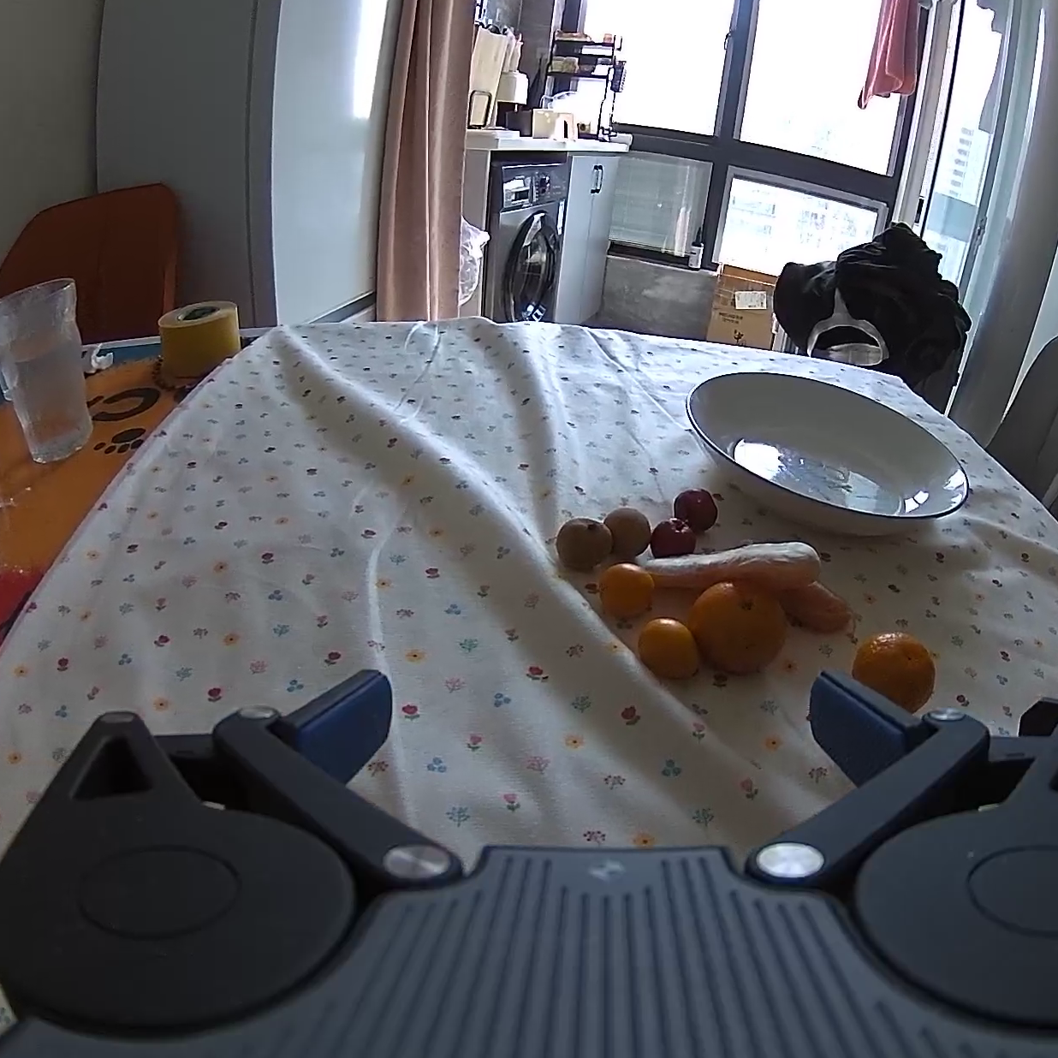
To be placed on the small orange at <666, 646>, does the white plate at <828, 457> have to go down or up in the frame?
Down.
In the photo, is the yellow tape roll right or left of the small orange at <666, 646>?
Left.
quick one: does the white plate at <828, 457> move right or left to get to the small orange at <666, 646>?
Left.
